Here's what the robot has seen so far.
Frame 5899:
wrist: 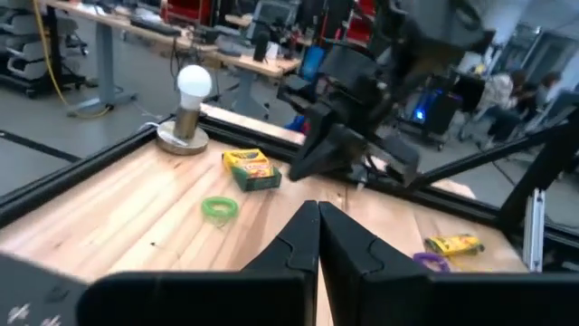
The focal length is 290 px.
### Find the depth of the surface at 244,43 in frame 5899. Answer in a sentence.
The camera sees the surface at 244,43 in frame 5899 at a depth of 197 cm.

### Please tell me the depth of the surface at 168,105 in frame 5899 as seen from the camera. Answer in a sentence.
The distance between the lens and the surface at 168,105 in frame 5899 is 287 cm.

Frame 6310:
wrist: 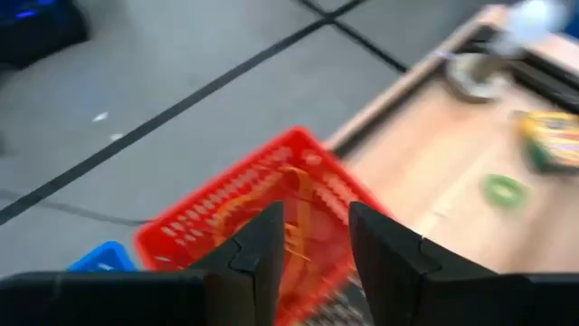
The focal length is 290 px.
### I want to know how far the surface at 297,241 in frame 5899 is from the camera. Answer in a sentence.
Relative to the camera, the surface at 297,241 in frame 5899 sits at a depth of 7 cm.

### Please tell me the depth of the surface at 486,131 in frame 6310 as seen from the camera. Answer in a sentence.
Seen from the camera, the surface at 486,131 in frame 6310 lies at a depth of 47 cm.

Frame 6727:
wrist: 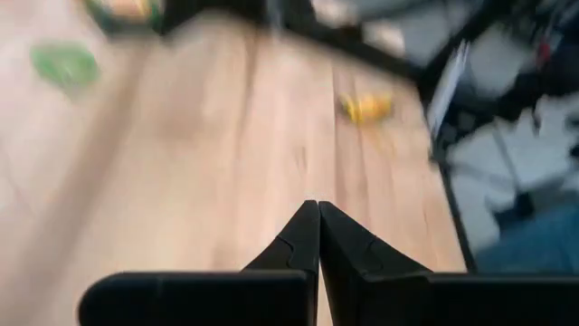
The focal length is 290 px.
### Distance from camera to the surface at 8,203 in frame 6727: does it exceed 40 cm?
No

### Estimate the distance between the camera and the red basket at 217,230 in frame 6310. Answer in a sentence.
Relative to the camera, the red basket at 217,230 in frame 6310 sits at a depth of 24 cm.

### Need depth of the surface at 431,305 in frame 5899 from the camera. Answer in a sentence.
Seen from the camera, the surface at 431,305 in frame 5899 lies at a depth of 4 cm.

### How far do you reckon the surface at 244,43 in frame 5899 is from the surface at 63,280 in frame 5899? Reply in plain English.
Straight-line distance, the surface at 244,43 in frame 5899 to the surface at 63,280 in frame 5899: 204 cm.

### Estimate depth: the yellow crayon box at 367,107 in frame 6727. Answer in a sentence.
The picture puts the yellow crayon box at 367,107 in frame 6727 at a depth of 46 cm.

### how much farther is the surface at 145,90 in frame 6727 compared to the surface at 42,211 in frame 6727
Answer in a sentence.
From the viewpoint, the surface at 145,90 in frame 6727 is farther than the surface at 42,211 in frame 6727 by approximately 10 cm.

